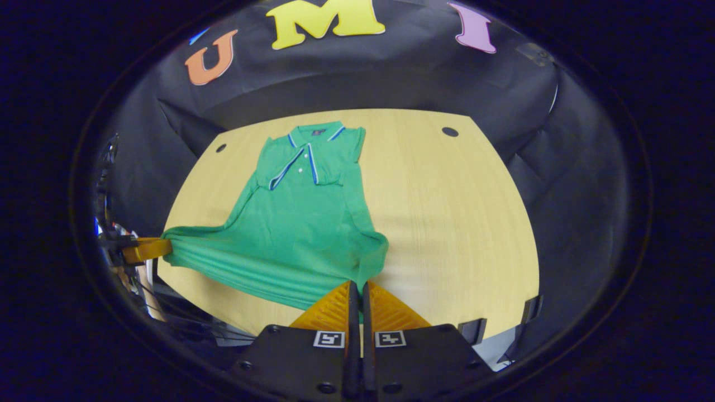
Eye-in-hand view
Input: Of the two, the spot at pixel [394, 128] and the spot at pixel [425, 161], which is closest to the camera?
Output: the spot at pixel [425, 161]
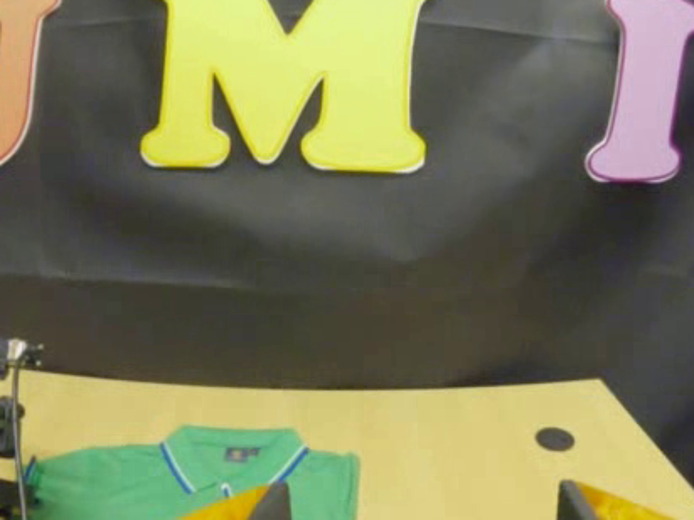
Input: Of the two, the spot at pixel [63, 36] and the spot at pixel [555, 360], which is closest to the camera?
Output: the spot at pixel [63, 36]
